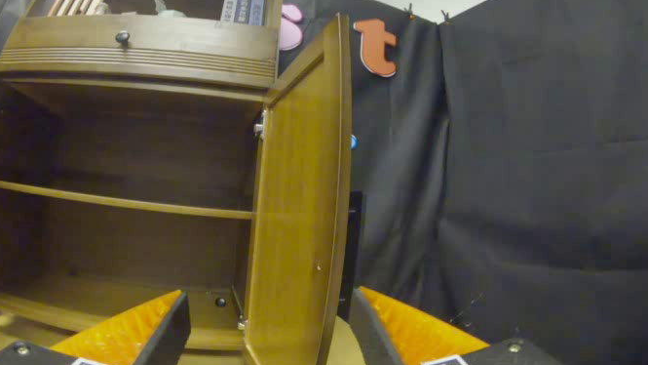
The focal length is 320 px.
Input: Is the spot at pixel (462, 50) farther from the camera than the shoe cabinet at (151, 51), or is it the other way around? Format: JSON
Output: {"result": "spot at pixel (462, 50)"}
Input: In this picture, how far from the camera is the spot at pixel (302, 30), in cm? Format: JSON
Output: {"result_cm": 99.7}
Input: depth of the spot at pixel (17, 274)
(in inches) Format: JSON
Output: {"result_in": 16.7}
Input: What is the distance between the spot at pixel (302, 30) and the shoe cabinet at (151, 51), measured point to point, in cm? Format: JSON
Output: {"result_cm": 69.8}
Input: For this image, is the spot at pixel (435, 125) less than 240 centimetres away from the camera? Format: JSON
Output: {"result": true}
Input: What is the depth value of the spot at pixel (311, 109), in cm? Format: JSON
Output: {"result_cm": 30.4}
